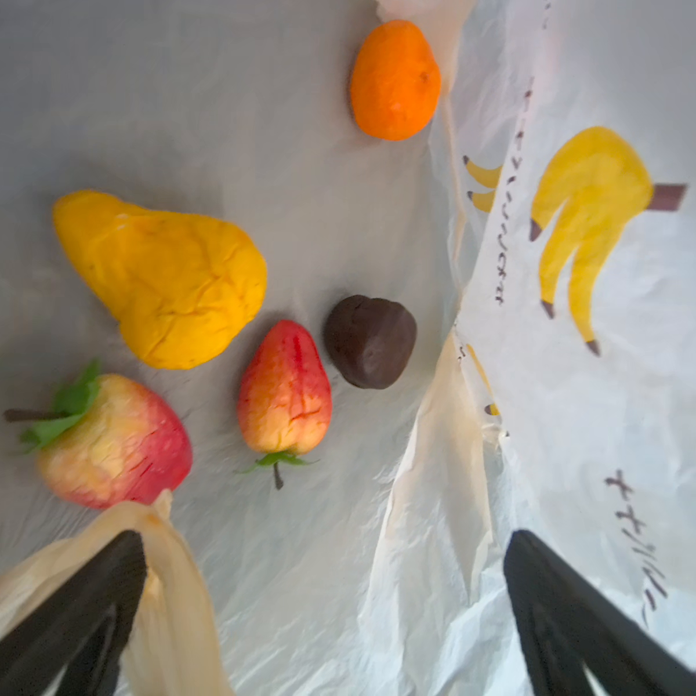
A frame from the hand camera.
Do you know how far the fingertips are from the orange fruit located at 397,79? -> Roughly 0.228 meters
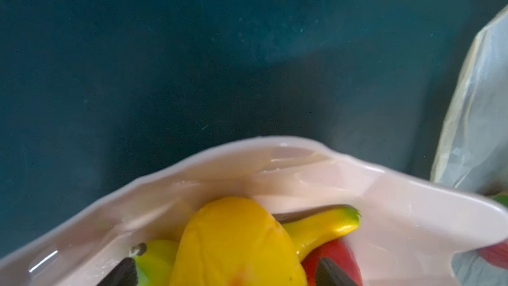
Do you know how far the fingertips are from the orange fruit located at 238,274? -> Roughly 0.021 meters
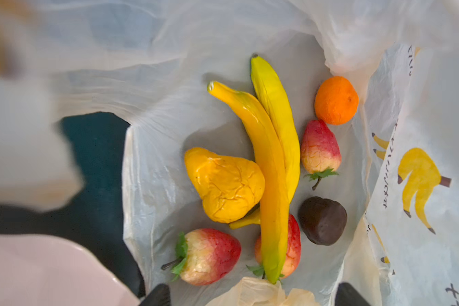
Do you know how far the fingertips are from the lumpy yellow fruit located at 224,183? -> Roughly 0.127 meters
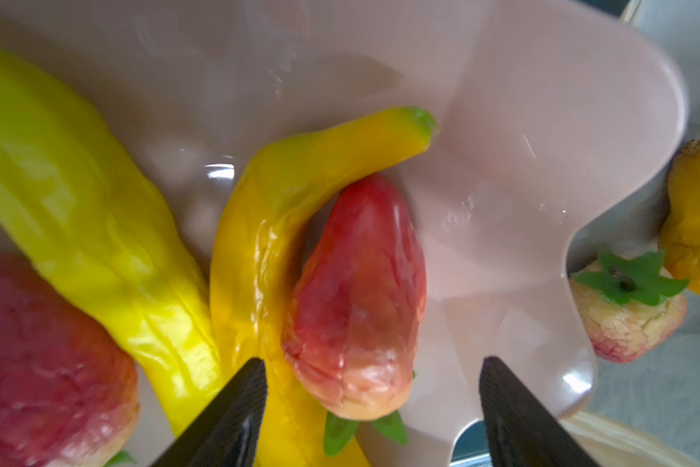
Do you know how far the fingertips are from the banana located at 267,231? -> Roughly 0.053 meters
